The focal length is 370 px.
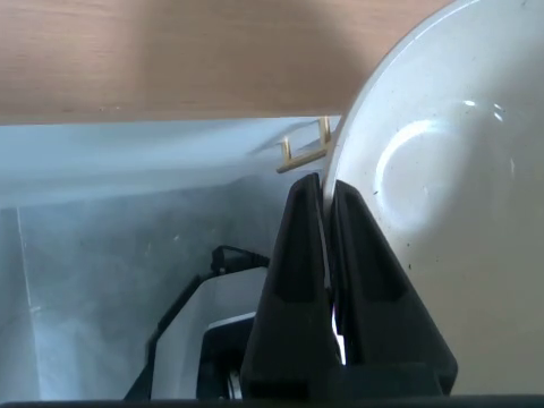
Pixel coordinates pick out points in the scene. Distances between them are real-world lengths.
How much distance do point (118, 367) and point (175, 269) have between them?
251 millimetres

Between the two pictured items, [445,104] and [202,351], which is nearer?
[445,104]

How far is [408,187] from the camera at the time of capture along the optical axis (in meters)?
0.178

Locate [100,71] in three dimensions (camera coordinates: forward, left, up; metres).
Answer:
(0.147, 0.066, 0.051)

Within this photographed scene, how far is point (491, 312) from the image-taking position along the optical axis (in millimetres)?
175

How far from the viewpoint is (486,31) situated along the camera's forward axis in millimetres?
143

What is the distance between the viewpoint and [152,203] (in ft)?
2.861

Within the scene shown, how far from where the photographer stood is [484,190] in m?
0.183

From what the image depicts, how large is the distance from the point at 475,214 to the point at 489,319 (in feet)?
0.172

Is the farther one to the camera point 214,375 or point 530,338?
point 214,375

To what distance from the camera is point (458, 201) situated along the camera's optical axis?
0.183 metres

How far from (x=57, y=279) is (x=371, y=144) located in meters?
0.832

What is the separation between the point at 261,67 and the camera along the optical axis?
17.0 cm

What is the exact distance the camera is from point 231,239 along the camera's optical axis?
3.107ft

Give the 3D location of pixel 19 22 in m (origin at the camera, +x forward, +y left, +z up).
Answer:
(0.139, 0.091, 0.066)

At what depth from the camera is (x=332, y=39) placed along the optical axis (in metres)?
0.185

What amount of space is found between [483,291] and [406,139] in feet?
0.286

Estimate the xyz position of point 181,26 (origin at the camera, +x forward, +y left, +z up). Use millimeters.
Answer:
(160, 38, 75)

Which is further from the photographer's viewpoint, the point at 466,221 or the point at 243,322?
the point at 243,322

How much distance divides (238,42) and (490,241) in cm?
15.9

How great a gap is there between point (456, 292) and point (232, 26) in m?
0.167
